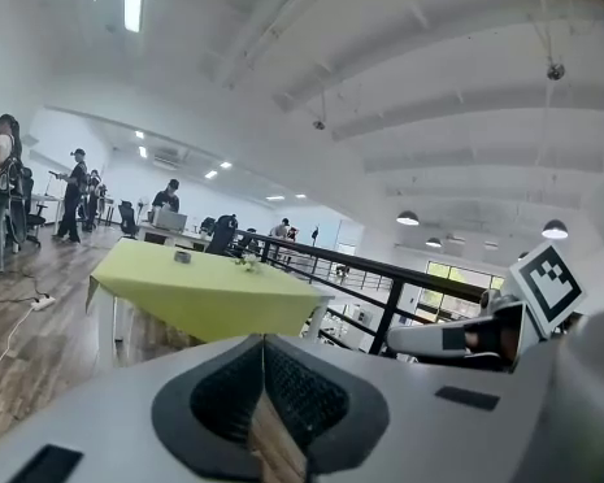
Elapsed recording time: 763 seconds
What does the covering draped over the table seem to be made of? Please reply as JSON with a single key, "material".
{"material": "fabric"}

How much distance separates the camera from pixel 191,120? (in m) Round it.
2.5 metres

what depth is pixel 256,185 at
(in m) Round it.
6.3 metres

What's farther from the viewpoint: pixel 133,121 or the tabletop seen at 213,291?
pixel 133,121

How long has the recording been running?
The recording has been running for 763 seconds.

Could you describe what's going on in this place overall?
This is a bright, open indoor space with white walls, a high curved ceiling and a wood-look floor, seen at a tilt from a gripper camera. A table with a yellow-green cloth stands beside a dark railing, and several people are standing or working near desks in the background. The gripper's dark jaws and pale body fill the bottom of the view.

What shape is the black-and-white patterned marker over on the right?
Square

